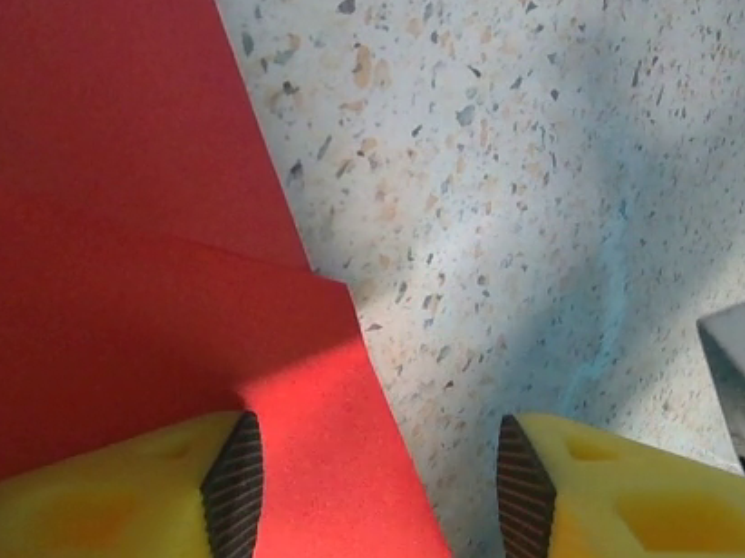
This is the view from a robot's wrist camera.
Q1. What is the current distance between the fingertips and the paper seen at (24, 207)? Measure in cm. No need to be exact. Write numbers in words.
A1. five centimetres

